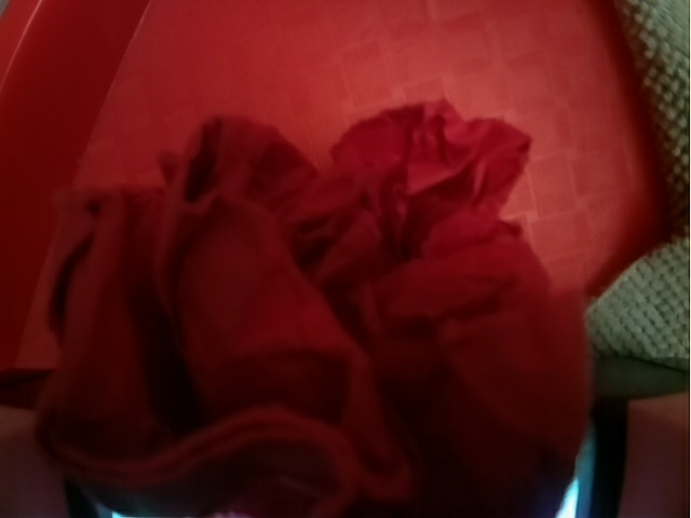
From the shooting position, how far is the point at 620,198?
7.0cm

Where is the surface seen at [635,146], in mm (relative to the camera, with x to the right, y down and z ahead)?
(63, -24, 68)

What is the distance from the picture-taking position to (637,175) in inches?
2.70

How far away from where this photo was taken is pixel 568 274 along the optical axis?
0.07 metres

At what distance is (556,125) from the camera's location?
0.225ft

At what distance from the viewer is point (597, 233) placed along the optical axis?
0.07 meters

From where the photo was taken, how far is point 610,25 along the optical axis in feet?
0.21

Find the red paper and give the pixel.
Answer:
(324,312)

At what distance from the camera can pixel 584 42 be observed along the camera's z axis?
0.214 ft

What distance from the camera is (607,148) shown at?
0.07 metres

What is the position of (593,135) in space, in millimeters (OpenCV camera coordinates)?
(54, -26, 68)
